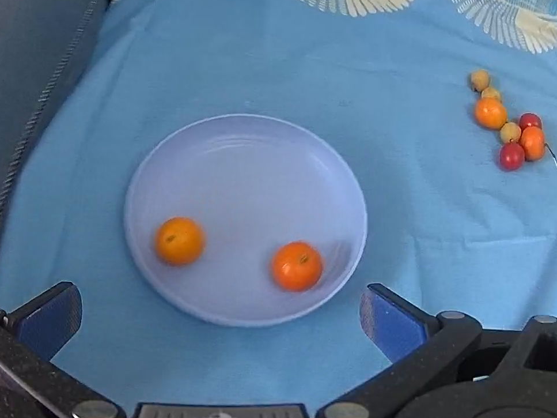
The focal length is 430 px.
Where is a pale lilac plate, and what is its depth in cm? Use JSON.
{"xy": [247, 156], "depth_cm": 38.2}
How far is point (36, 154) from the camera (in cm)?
35.6
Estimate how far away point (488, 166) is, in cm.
39.2
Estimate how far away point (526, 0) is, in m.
0.544
